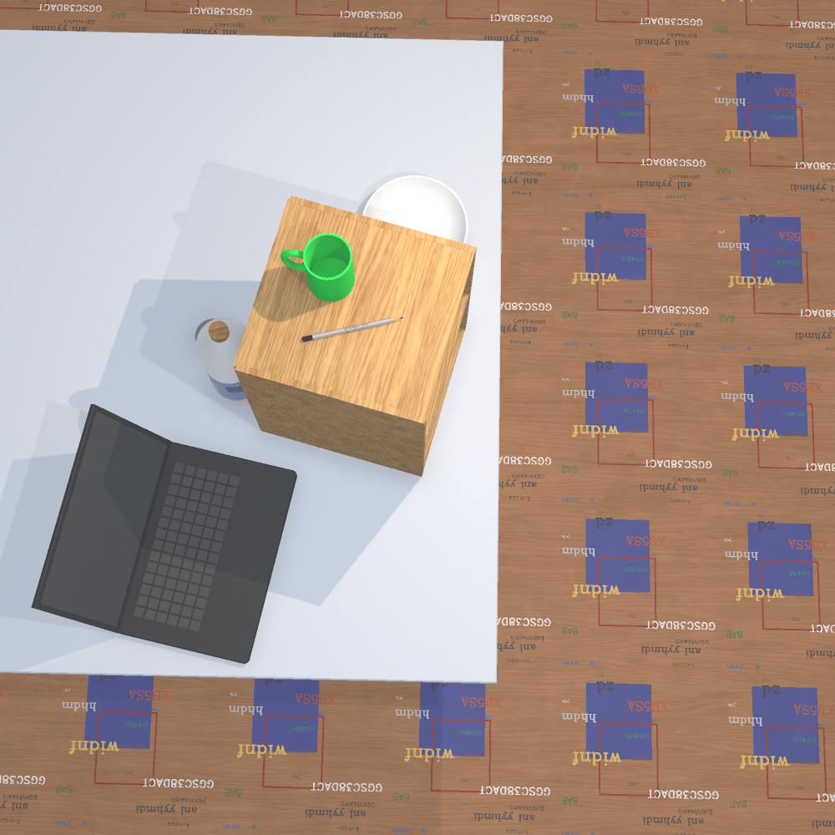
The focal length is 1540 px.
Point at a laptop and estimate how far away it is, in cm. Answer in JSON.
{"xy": [164, 540], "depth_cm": 255.0}
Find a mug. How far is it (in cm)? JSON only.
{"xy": [325, 266], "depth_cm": 223.5}
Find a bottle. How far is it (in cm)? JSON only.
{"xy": [221, 356], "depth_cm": 236.1}
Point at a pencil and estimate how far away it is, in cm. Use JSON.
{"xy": [350, 329], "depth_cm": 221.1}
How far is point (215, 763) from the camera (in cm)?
312.0
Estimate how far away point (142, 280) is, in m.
2.661
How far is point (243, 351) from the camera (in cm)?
221.0
